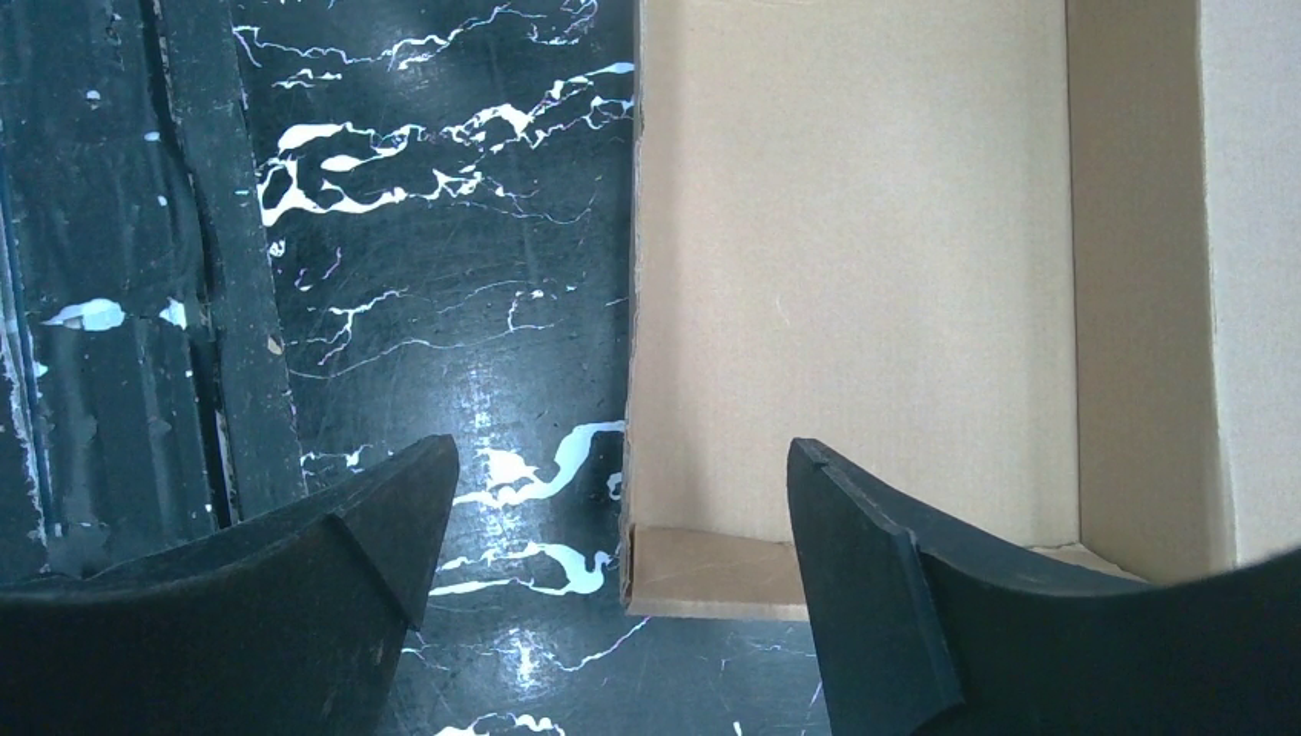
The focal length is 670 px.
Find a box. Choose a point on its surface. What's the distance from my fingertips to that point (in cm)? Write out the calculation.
Where the fingertips would meet: pixel (616, 453), depth ≈ 14.9 cm
Box: pixel (924, 279), depth ≈ 26.6 cm
Forward = object depth - fingertip depth = 26.6 - 14.9 = 11.7 cm
Right of the fingertips ≈ 11.7 cm
Down from the fingertips ≈ -5.6 cm
Distance = √(forward² + right² + down²) = √(11.7² + 11.7² + (-5.6)²) = 17.5 cm
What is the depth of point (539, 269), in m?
0.266
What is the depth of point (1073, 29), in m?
0.271
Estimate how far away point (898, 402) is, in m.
0.263
